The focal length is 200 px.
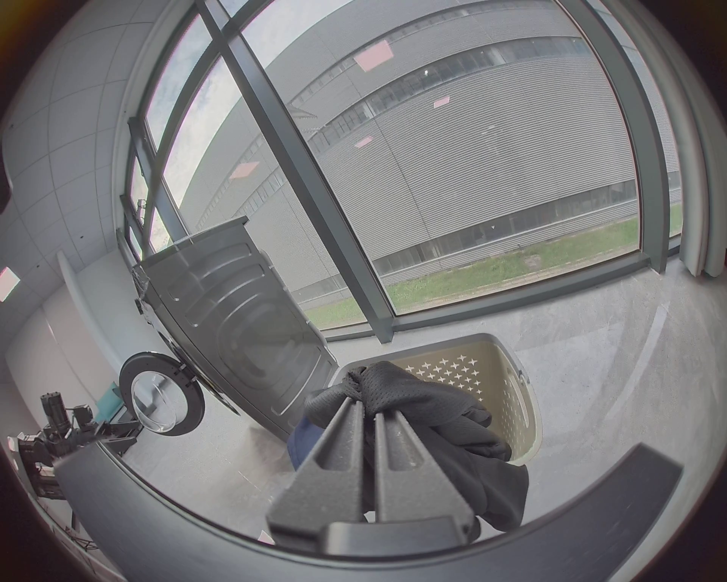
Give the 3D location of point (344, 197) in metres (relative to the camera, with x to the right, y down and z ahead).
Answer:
(-0.090, -0.431, 0.861)

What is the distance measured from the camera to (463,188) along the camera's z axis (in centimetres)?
67.7

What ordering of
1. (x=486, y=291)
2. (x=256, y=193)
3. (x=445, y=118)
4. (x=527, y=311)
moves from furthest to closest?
1. (x=256, y=193)
2. (x=486, y=291)
3. (x=527, y=311)
4. (x=445, y=118)

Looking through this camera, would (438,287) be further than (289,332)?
Yes

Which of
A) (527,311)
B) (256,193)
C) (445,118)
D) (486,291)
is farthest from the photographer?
(256,193)

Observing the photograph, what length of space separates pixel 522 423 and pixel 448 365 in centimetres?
19.4

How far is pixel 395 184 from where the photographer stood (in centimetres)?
75.9

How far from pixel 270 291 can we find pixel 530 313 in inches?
41.04

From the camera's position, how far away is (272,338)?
1.960ft

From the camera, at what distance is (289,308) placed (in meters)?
0.688

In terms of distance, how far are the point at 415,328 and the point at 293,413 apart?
0.694 metres

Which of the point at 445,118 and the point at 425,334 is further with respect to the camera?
the point at 425,334

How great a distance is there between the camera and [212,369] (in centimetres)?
41.8

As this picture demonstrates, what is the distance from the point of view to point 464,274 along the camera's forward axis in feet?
2.829

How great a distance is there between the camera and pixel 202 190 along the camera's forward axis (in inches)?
43.18

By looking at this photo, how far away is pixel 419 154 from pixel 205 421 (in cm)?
211.6

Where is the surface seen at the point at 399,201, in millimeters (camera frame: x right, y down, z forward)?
(153, -381, 794)

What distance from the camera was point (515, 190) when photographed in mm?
602

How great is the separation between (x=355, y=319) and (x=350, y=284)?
40.5cm

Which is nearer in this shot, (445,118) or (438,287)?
(445,118)

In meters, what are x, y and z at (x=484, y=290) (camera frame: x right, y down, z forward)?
(0.587, -0.001, 0.863)

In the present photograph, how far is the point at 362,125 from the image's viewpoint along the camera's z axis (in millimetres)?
659

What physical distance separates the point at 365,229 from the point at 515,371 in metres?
0.819
